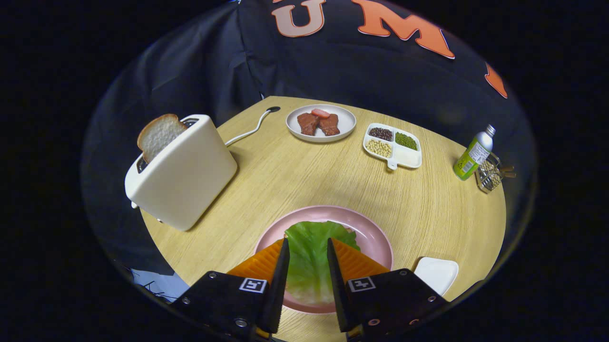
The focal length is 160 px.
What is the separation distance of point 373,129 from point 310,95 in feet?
1.768

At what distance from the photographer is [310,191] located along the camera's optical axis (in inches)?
11.96

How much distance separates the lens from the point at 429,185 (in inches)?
10.82

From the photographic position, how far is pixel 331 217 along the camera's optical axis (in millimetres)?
239

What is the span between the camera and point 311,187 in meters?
0.311

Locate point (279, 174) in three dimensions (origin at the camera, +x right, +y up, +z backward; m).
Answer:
(-0.066, 0.008, -0.340)

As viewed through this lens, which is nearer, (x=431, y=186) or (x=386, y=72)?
(x=431, y=186)

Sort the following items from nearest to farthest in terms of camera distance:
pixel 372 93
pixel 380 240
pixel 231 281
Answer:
pixel 231 281, pixel 380 240, pixel 372 93

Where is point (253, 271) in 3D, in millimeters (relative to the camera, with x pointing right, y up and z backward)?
(-37, -73, -81)

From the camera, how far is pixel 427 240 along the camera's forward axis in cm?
20.2

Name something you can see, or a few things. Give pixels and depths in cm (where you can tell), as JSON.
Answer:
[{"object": "green bottle", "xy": [471, 156]}, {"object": "bread slice", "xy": [160, 135]}, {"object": "white toaster", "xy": [183, 174], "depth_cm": 20.0}, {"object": "pink plate", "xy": [375, 238], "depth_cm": 20.5}]

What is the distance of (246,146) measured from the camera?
0.420 m

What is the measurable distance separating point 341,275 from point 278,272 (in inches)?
1.62

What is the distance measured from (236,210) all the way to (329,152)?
0.258m

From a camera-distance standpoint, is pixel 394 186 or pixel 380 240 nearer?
pixel 380 240

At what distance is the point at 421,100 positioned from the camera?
40.6 cm

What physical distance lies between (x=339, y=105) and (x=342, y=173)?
390mm

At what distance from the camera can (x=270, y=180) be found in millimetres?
329
